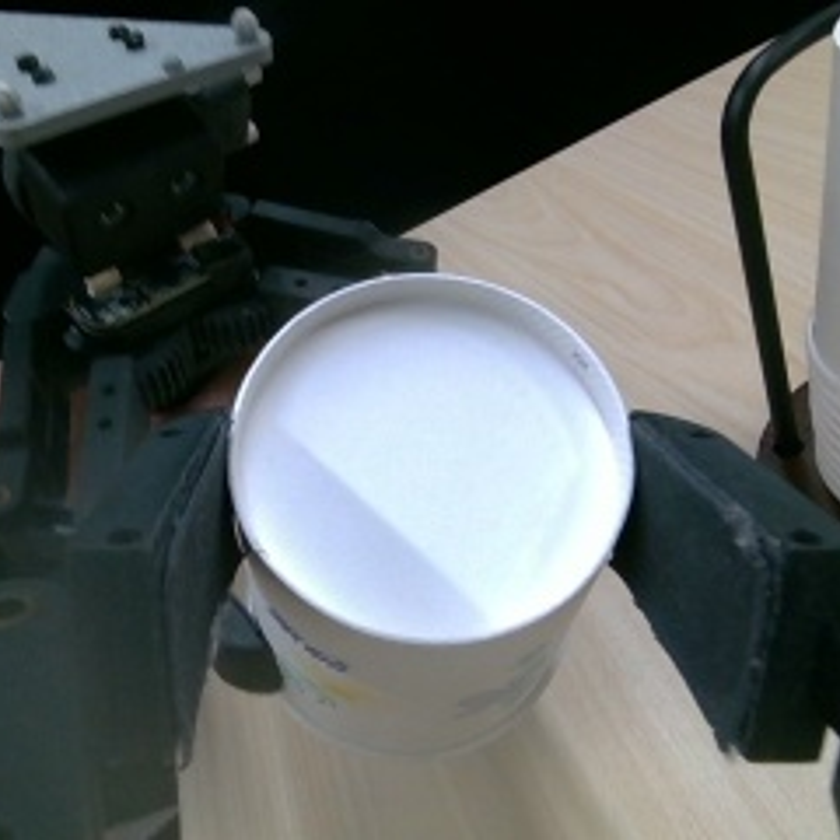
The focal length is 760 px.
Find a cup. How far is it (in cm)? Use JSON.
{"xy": [428, 470], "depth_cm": 8.9}
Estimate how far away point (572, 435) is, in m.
0.092
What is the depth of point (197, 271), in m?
0.192
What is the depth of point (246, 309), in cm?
19.7
